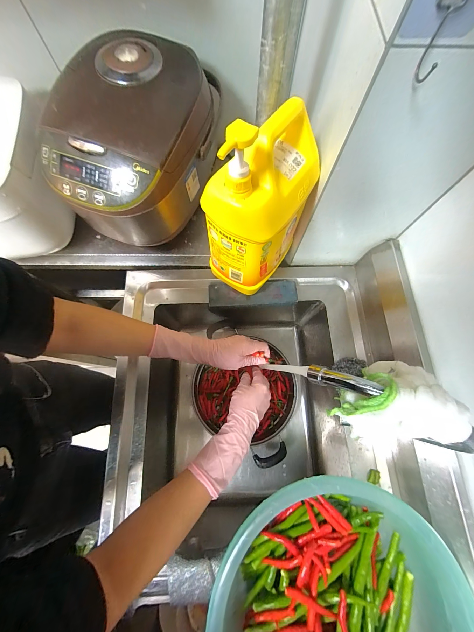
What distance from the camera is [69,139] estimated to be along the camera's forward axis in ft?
1.19

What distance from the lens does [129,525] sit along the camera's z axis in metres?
0.28

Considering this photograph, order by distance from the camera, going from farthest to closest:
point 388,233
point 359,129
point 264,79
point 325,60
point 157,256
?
point 157,256, point 388,233, point 325,60, point 264,79, point 359,129

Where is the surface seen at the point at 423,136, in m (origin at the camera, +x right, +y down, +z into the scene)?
(0.230, -0.222, 0.285)

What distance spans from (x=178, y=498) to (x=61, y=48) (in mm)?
902

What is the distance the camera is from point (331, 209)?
0.40 metres

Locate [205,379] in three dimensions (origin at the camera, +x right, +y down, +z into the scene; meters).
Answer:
(-0.100, 0.201, 0.725)

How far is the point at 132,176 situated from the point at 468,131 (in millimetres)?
454

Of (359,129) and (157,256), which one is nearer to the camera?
(359,129)

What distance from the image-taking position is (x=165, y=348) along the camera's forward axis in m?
0.38

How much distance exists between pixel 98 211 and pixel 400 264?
586mm

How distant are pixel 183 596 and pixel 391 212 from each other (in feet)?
2.46

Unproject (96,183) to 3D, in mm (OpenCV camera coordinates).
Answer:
(-228, -215, 373)

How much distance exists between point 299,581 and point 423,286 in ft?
2.21

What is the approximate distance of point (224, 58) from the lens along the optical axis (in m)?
0.68

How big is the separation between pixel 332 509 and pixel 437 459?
0.20 m

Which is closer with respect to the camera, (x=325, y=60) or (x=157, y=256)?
(x=325, y=60)

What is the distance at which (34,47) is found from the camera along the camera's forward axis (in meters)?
0.50

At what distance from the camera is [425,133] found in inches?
11.08

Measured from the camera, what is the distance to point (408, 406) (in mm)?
205

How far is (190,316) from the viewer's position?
2.169 ft

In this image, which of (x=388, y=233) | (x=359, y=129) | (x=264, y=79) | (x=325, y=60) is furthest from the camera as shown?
(x=388, y=233)

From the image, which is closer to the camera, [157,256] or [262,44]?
[262,44]
